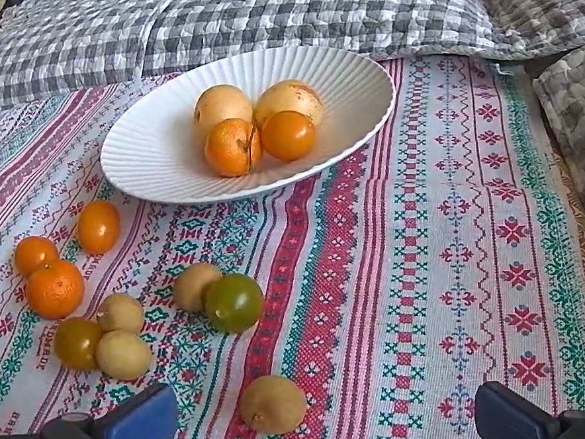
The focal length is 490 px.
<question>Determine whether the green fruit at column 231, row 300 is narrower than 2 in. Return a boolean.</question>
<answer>True</answer>
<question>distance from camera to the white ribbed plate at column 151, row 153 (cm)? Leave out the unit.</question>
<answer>33.6</answer>
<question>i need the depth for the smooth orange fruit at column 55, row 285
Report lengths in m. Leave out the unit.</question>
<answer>0.258</answer>
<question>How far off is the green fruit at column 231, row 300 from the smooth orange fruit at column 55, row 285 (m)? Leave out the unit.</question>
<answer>0.116</answer>
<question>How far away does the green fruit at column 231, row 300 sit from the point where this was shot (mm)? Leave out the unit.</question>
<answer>233</answer>
